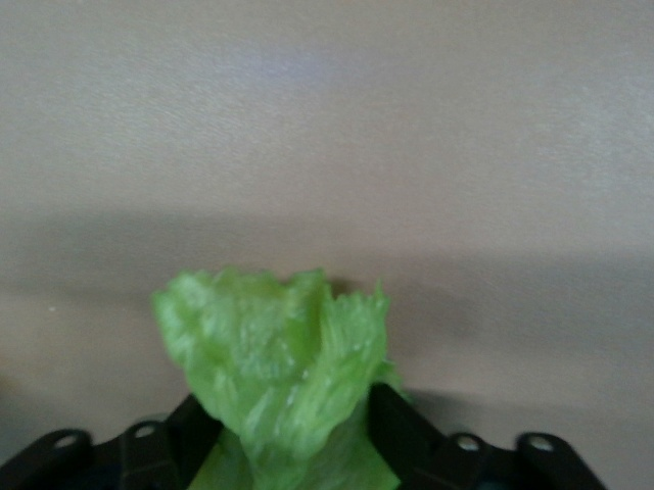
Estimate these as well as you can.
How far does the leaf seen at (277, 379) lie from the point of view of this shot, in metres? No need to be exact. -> 0.11 m
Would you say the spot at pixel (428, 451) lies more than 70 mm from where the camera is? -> Yes
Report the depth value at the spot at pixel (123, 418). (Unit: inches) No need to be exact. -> 6 in
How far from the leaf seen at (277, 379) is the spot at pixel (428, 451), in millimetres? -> 44 mm
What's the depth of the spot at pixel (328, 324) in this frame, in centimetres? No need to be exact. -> 11 cm
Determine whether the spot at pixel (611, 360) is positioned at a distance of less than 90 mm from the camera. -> No
